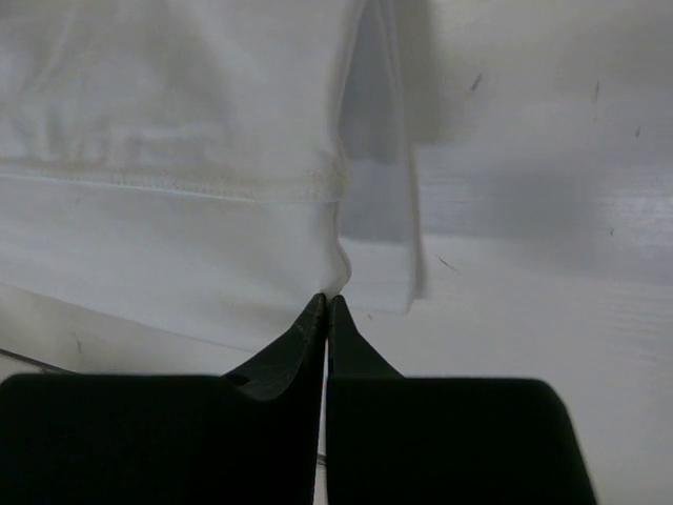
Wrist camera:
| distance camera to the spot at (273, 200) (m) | 0.19 |
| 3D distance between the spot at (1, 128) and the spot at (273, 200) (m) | 0.22 |
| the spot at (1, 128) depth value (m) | 0.27 |
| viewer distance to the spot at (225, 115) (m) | 0.20 |
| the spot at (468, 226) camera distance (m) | 0.21 |
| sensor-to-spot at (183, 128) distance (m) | 0.21 |
